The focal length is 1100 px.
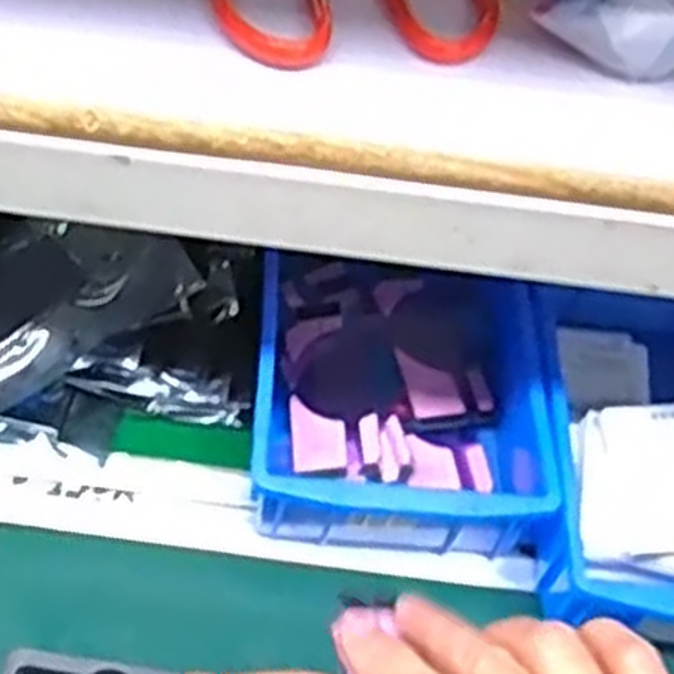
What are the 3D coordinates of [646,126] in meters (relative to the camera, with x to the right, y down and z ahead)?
(0.108, -0.074, 0.394)

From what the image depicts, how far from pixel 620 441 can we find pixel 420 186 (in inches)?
8.08

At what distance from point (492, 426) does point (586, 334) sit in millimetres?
81

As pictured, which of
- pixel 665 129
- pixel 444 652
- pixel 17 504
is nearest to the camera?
pixel 444 652

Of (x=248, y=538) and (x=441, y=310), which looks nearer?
(x=248, y=538)

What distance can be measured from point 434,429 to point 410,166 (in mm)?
214

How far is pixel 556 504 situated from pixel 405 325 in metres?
0.136

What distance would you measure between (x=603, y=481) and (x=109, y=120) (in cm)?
28.7

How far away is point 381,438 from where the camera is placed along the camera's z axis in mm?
539

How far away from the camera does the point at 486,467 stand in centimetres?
54.9

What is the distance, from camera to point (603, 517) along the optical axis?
51.0 cm

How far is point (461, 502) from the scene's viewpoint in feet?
1.588

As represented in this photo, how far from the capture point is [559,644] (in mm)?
341

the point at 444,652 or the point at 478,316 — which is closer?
the point at 444,652

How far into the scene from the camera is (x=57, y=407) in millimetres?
540

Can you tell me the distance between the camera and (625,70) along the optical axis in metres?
0.389

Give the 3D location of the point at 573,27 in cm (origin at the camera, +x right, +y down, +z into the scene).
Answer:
(8.1, -10.6, 38.1)

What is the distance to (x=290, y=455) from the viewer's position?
1.775 feet

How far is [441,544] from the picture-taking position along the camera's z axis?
52.2 centimetres

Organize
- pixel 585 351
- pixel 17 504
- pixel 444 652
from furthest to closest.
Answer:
pixel 585 351 > pixel 17 504 > pixel 444 652

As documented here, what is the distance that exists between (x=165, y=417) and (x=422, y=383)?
0.129 m

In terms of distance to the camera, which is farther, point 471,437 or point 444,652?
point 471,437

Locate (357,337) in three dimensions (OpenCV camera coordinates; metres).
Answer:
(0.010, 0.000, 0.574)
